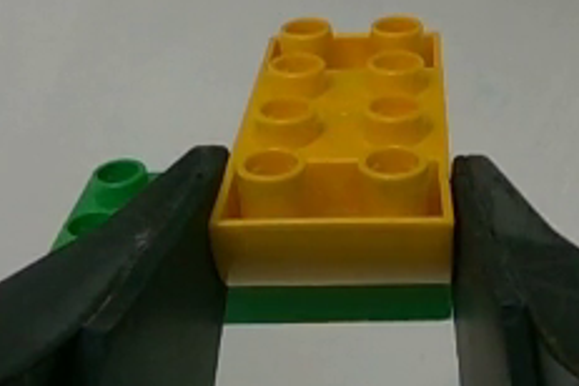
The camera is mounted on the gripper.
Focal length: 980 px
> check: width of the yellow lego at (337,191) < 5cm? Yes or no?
Yes.
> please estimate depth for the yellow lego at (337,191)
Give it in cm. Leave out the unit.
13.0
